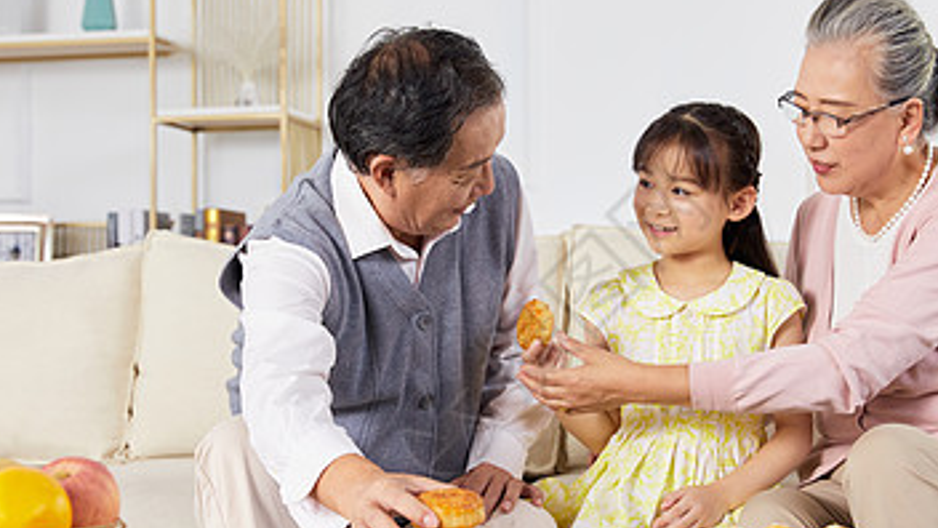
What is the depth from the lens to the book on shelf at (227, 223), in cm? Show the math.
Opposite edges: (202, 226), (248, 226)
Real size parallel to the image plane: about 14.5 cm
Apparent size = 248 - 202 = 46 px
Focal length: about 1410 px
Distance = focal length * real size / apparent size = 1410 * 14.5 / 46 = 444.5 cm
